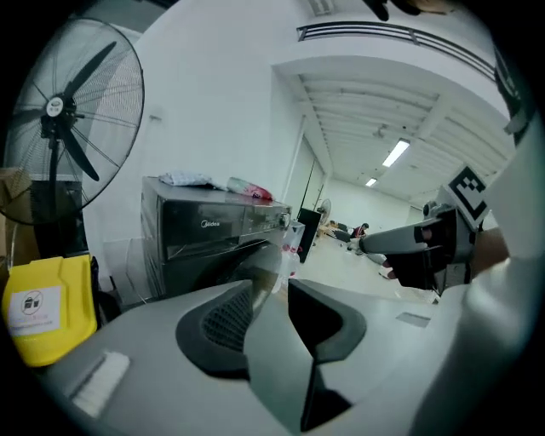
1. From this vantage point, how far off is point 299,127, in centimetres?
192.6 cm
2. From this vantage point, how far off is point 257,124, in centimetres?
118.0 cm
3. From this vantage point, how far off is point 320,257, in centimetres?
293.6 cm
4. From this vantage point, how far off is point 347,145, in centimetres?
272.3 cm
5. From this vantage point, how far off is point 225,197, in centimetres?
35.8 cm
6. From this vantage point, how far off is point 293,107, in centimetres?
157.9 cm
